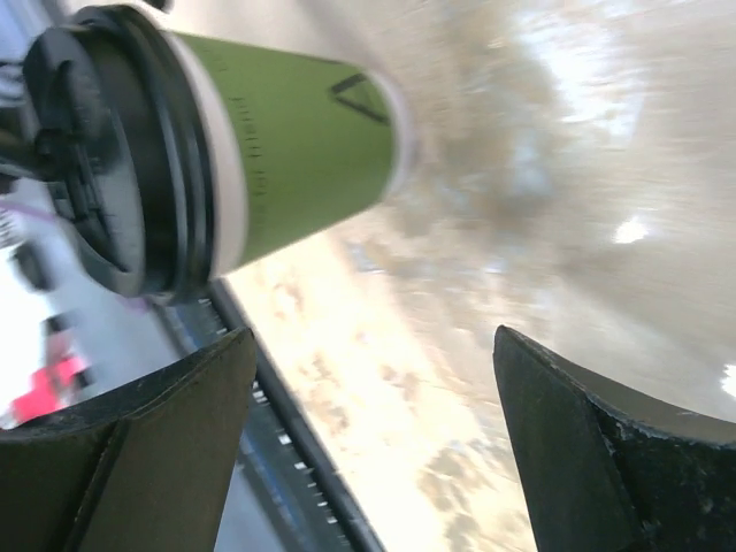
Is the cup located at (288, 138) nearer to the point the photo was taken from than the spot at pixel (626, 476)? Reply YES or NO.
NO.

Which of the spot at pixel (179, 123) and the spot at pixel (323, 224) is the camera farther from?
spot at pixel (323, 224)

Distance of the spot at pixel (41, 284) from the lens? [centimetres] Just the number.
74.7

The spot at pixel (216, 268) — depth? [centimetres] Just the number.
13.1

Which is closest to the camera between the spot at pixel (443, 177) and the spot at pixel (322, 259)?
spot at pixel (443, 177)

